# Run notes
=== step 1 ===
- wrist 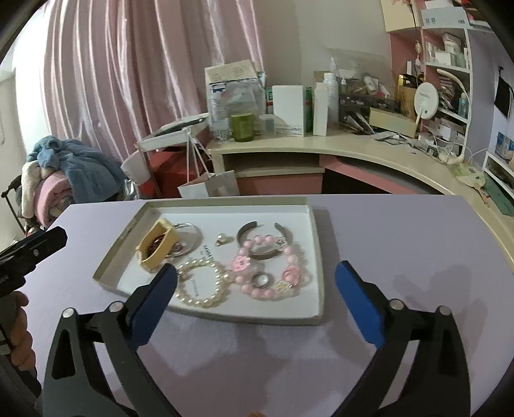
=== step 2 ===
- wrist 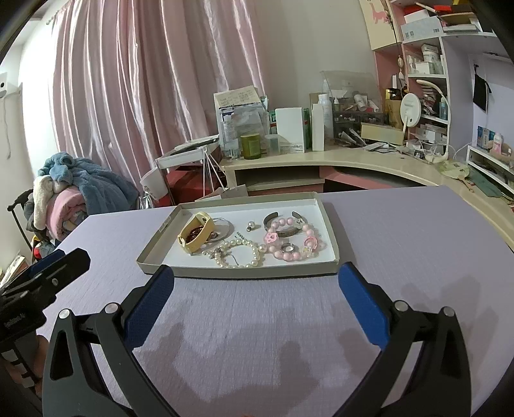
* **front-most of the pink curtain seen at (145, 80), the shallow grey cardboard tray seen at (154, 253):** The shallow grey cardboard tray
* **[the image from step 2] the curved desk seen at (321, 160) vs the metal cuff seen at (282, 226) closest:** The metal cuff
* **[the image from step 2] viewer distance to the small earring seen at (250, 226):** 0.348 m
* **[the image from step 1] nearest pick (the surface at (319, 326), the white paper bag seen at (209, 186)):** The surface at (319, 326)
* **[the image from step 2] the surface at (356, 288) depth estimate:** 0.084 m
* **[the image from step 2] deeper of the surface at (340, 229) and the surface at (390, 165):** The surface at (390, 165)
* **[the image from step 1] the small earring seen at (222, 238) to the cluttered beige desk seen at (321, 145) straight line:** 0.486 m
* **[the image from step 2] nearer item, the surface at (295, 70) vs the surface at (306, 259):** The surface at (306, 259)
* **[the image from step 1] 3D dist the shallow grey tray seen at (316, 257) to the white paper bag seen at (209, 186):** 0.470 m
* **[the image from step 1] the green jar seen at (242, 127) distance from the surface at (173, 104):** 0.523 m
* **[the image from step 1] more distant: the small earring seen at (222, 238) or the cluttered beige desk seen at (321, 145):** The cluttered beige desk
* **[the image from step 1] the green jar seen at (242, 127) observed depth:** 0.625 m
